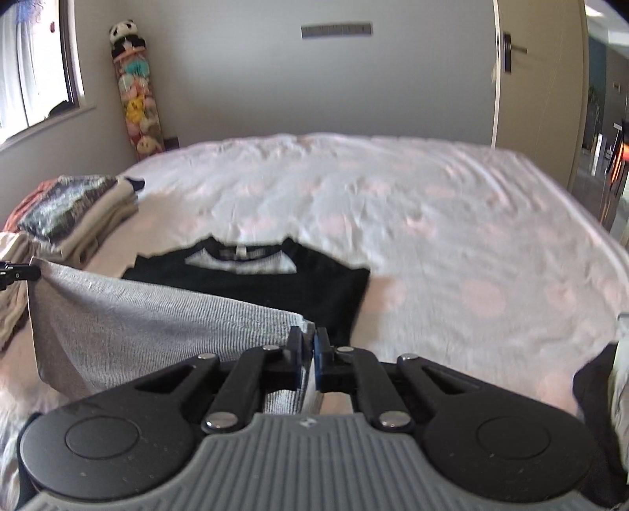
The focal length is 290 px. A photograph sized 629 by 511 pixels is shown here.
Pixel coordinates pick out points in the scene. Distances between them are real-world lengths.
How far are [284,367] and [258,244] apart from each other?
1.415ft

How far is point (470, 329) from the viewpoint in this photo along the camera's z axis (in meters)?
0.328

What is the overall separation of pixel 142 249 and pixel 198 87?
5.824 feet

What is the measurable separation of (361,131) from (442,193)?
1313 millimetres

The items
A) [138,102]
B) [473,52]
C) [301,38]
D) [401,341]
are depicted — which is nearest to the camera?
[401,341]

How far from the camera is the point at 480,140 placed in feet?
5.017

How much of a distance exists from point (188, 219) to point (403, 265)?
0.466 meters

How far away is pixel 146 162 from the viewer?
3.956 ft

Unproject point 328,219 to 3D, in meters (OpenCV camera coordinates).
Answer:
(0.037, -0.089, 0.563)

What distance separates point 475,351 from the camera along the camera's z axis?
0.302 m

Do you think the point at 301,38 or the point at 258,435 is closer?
the point at 258,435

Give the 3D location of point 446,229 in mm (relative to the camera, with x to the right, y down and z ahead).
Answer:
(254, -66, 502)

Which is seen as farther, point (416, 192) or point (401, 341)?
point (416, 192)

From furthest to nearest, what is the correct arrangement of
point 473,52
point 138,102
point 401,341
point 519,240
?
point 138,102 > point 473,52 > point 519,240 > point 401,341

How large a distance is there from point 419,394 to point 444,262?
0.410 metres

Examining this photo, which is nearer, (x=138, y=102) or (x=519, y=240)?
(x=519, y=240)

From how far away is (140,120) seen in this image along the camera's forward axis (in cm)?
174.1

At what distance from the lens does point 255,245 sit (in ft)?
1.673

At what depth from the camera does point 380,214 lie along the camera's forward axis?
56.0 cm

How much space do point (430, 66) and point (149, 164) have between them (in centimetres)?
164.0

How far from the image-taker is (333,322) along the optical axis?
0.346 m

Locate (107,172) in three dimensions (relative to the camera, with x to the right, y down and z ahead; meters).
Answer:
(-1.494, -0.688, 1.733)

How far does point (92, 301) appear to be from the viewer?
0.163 m
